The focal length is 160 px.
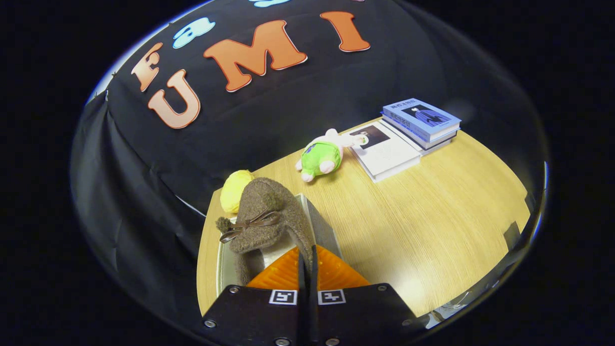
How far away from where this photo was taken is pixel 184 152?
67.4cm

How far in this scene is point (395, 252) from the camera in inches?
10.45

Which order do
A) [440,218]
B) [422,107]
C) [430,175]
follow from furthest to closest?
1. [422,107]
2. [430,175]
3. [440,218]

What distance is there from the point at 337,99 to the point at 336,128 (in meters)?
0.17

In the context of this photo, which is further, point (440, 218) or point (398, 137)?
point (398, 137)

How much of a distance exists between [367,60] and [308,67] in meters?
0.28

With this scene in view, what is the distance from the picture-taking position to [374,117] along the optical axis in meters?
0.74

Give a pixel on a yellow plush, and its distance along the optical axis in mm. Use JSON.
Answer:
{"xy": [235, 189], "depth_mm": 492}

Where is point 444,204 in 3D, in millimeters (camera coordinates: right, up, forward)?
(323, -82, 281)

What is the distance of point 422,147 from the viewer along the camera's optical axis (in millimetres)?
399

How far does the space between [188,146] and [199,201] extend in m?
0.44

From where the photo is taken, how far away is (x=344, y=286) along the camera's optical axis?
7.1 centimetres

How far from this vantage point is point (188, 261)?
59.3 centimetres

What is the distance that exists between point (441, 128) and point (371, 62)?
0.48 metres

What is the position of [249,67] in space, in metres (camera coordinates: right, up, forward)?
(-0.232, 0.486, 0.495)

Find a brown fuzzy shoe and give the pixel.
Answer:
[264,217]

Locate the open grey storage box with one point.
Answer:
(325, 227)

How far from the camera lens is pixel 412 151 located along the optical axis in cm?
40.3

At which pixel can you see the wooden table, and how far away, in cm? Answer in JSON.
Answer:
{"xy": [424, 227], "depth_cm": 27.3}

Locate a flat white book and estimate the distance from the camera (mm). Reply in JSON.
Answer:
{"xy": [387, 153], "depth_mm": 439}

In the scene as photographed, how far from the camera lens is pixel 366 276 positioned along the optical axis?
0.820 ft

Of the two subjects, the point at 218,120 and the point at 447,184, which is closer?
the point at 447,184
